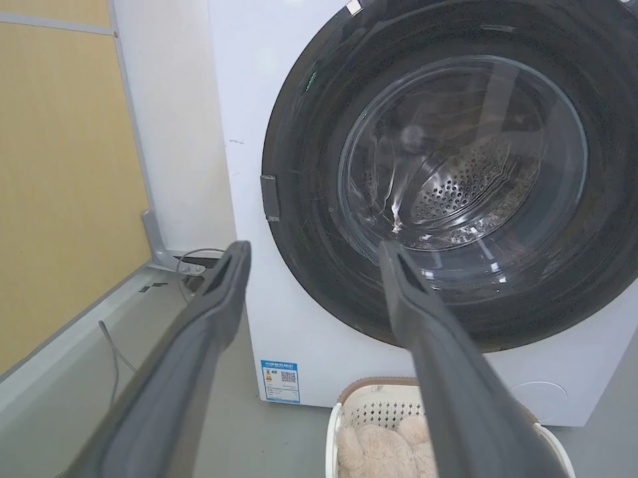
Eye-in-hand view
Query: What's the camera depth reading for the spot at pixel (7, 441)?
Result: About 24.4 inches
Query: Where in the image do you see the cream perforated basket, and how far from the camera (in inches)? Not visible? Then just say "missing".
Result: (341, 417), 19.5 inches
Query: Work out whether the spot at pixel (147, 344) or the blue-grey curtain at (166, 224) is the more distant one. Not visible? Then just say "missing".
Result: missing
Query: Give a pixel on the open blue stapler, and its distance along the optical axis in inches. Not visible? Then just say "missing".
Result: missing
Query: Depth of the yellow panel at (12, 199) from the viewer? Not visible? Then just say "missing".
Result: About 25.9 inches
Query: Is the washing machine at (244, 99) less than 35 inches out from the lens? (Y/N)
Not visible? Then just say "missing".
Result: Y
